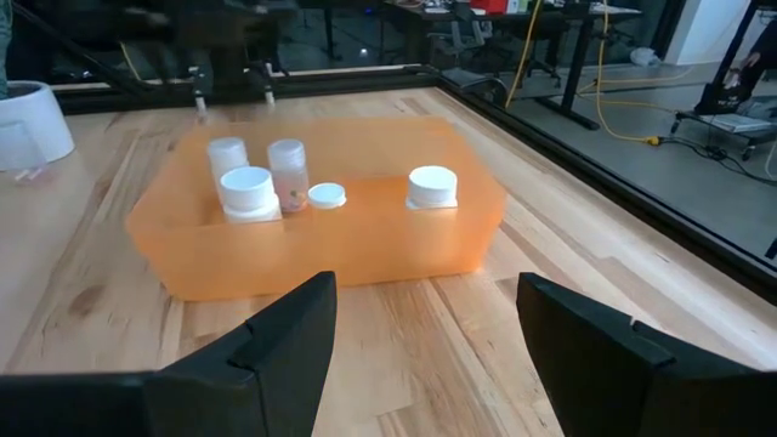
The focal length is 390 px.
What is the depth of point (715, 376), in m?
0.048
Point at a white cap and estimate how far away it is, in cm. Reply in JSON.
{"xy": [328, 193], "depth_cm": 27.8}
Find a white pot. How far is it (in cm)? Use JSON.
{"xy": [37, 140], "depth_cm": 43.7}
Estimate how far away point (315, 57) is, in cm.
335.7
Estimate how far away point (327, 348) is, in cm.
9.4
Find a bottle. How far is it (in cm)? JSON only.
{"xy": [287, 149], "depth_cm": 33.9}
